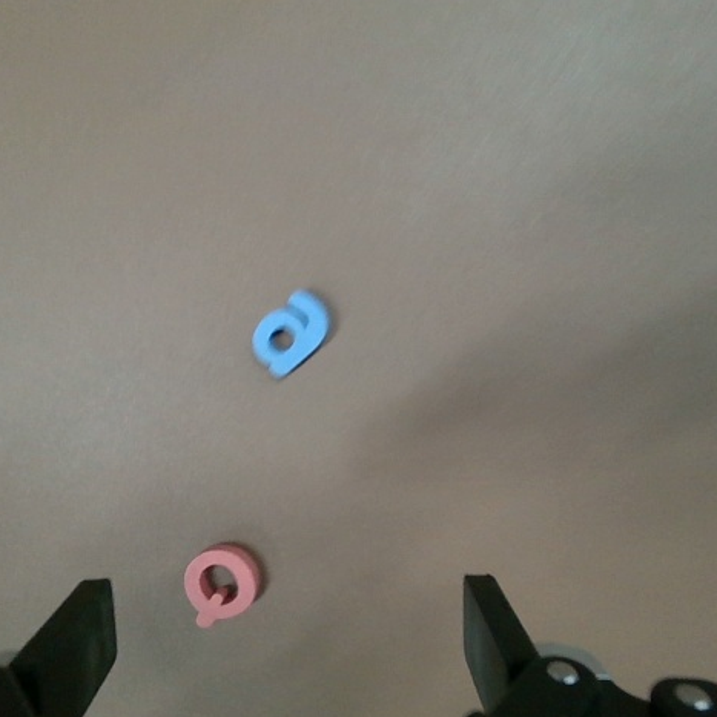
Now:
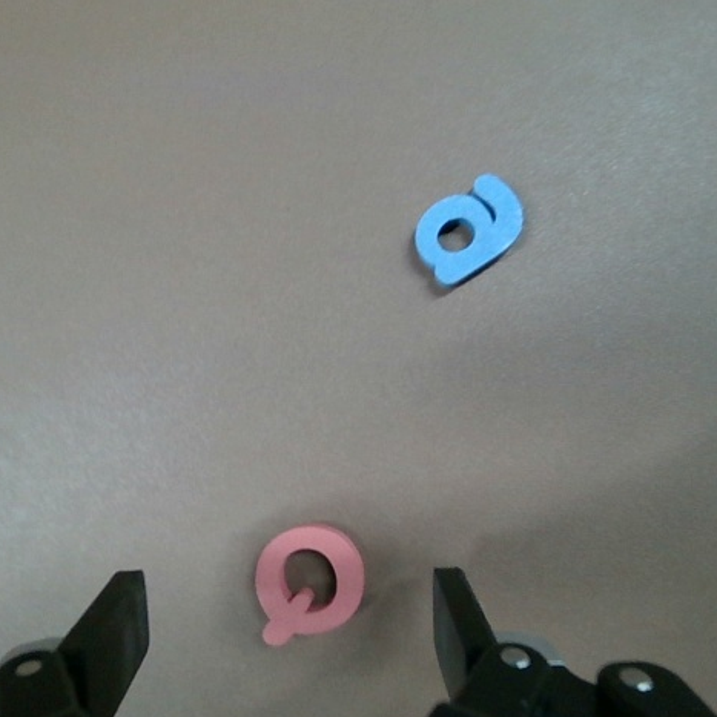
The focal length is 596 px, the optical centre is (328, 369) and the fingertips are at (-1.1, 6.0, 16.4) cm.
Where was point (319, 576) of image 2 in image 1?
[225, 580]
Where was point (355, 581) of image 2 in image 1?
[250, 582]
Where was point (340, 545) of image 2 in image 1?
[237, 559]
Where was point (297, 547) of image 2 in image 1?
[209, 563]
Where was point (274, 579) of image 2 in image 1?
[196, 585]
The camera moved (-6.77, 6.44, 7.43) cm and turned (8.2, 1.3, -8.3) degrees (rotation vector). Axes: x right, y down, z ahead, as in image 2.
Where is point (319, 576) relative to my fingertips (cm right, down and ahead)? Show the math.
Match in image 1: (225, 580)
Lens distortion: small
Corrected for the turn = (225, 580) rotated by (-8.2, -1.3, 8.3) degrees = (166, 663)
Shift in x = 166 - 319 = -153 px
Pixels from centre = 166 - 328 = -162 px
Depth = (focal length · move right - pixels from centre · move ahead) / shift = (596 · (-6.77) - (-162) · 7.43) / (-153) = (-4034.92 - (-1203.66)) / (-153) = -2831.26 / (-153) = 18.5 cm
Right of the camera = (x - centre x) · depth / focal length = (319 - 328) · 18.5 / 596 = -0.3 cm
Down from the camera = (y - centre y) · depth / focal length = (576 - 369) · 18.5 / 596 = 6.4 cm
Offset = (right, down, depth) - fingertips = (-0.3, 6.4, 18.5) - (-1.1, 6.0, 16.4) = (0.8, 0.4, 2.1) cm
Would the fingertips close on that exact spot? no
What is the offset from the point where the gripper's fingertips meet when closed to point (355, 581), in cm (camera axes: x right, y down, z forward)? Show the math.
Match in image 1: (250, 582)
Lens distortion: small
Corrected for the turn = (250, 582) rotated by (-8.2, -1.3, 8.3) degrees = (192, 669)
Shift in x = 192 - 355 = -163 px
Pixels from centre = 192 - 328 = -136 px
Depth = (focal length · move right - pixels from centre · move ahead) / shift = (596 · (-6.77) - (-136) · 7.43) / (-163) = (-4034.92 - (-1010.48)) / (-163) = -3024.44 / (-163) = 18.6 cm
Right of the camera = (x - centre x) · depth / focal length = (355 - 328) · 18.6 / 596 = 0.8 cm
Down from the camera = (y - centre y) · depth / focal length = (581 - 369) · 18.6 / 596 = 6.6 cm
Offset = (right, down, depth) - fingertips = (0.8, 6.6, 18.6) - (-1.1, 6.0, 16.4) = (1.9, 0.6, 2.2) cm
Would the fingertips close on that exact spot? no
